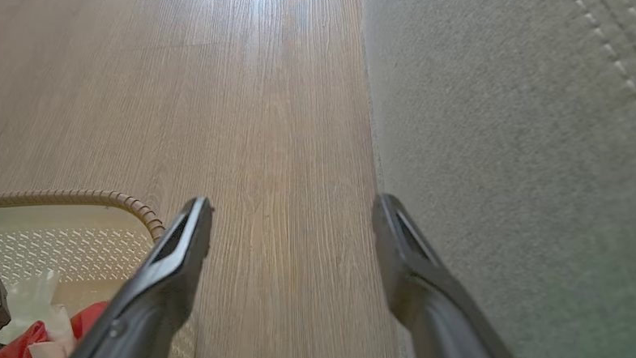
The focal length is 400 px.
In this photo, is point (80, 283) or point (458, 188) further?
point (80, 283)

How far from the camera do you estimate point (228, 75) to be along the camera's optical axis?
56.0 cm

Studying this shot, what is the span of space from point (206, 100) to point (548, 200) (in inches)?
19.01

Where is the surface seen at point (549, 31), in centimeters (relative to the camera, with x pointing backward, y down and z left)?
(-13.1, -4.8, -7.5)

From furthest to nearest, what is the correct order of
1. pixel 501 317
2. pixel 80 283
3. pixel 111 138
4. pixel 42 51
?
1. pixel 42 51
2. pixel 111 138
3. pixel 80 283
4. pixel 501 317

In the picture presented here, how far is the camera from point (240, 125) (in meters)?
0.513

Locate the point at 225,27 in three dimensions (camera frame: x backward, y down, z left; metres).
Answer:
(-0.614, -0.242, 0.147)

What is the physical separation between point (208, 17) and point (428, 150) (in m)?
0.544

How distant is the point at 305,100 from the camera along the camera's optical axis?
1.747 feet

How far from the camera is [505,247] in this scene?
5.68 inches

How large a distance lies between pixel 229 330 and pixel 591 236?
0.347 metres

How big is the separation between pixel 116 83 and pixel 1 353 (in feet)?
1.242

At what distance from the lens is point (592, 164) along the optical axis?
113mm

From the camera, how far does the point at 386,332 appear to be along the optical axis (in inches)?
15.41

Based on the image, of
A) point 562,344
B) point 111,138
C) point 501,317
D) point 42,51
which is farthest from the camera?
point 42,51

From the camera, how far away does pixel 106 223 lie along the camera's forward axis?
30.0cm

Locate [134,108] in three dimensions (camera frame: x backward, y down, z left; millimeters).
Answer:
(-535, -98, 255)

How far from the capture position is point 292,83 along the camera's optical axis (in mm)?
549

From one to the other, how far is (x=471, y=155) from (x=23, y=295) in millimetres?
411

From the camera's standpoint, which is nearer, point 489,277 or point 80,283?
point 489,277

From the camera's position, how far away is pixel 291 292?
1.344ft

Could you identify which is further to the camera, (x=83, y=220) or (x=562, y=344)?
(x=83, y=220)
